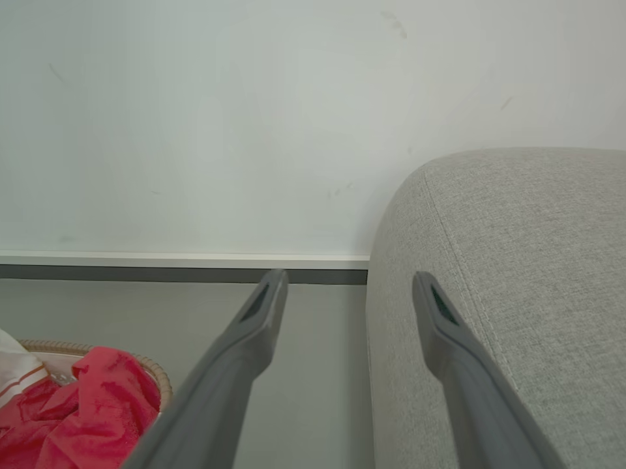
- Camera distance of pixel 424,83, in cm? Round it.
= 41
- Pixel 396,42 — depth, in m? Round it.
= 0.39
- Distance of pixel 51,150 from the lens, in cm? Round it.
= 51
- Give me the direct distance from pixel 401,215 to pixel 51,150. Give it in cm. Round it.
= 52
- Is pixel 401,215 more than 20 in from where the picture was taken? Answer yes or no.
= no
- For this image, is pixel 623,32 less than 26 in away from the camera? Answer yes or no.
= yes
